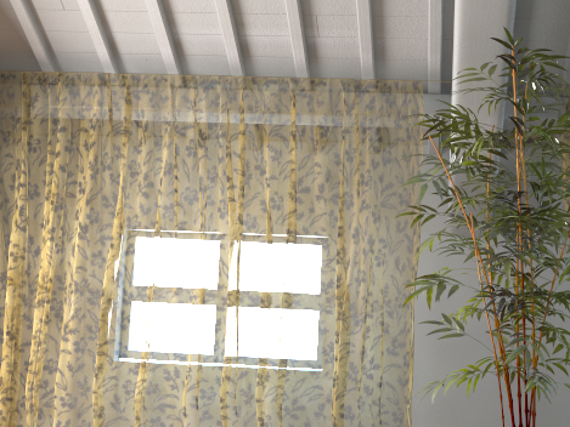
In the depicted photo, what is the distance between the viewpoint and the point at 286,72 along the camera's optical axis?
7048 mm

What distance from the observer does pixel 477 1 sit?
546cm

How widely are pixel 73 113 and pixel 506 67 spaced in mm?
11245

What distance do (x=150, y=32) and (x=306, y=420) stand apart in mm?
8003

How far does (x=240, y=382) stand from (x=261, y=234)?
1.98 m

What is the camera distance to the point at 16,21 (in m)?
6.92

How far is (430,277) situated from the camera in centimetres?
543

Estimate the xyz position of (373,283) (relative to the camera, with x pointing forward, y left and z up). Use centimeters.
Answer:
(1342, -111, -87)

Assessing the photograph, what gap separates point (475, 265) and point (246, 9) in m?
2.41

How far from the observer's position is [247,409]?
14187 millimetres

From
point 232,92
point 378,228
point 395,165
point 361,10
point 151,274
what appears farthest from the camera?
point 151,274

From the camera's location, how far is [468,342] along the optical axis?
7402 millimetres

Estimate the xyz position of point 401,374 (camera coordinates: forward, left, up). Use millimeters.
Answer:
(13377, -1448, -1990)

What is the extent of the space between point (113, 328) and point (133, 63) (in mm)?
8214

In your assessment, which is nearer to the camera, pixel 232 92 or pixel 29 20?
pixel 29 20

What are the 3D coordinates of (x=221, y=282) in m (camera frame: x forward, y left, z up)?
(14.37, 0.83, -0.90)

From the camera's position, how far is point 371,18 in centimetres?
643

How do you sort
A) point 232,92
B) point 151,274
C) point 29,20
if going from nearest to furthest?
point 29,20, point 232,92, point 151,274

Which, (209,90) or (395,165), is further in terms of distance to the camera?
(209,90)

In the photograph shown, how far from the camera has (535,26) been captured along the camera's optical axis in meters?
6.39

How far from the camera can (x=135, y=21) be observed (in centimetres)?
679

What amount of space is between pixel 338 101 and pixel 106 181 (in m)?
3.88
